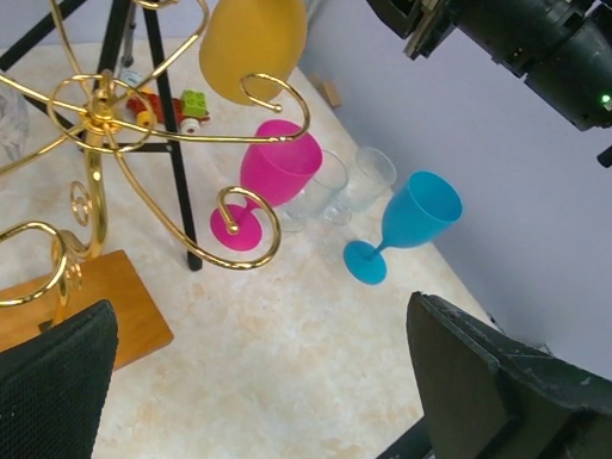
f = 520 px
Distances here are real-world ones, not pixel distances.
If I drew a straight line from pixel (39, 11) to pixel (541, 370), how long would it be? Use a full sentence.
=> A straight line from pixel (39, 11) to pixel (541, 370) would be 0.773 m long.
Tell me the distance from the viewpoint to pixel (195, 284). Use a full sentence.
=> From where the picture was taken, pixel (195, 284) is about 0.619 m away.
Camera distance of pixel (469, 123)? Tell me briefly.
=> Along the camera's viewing axis, pixel (469, 123) is 0.863 m out.
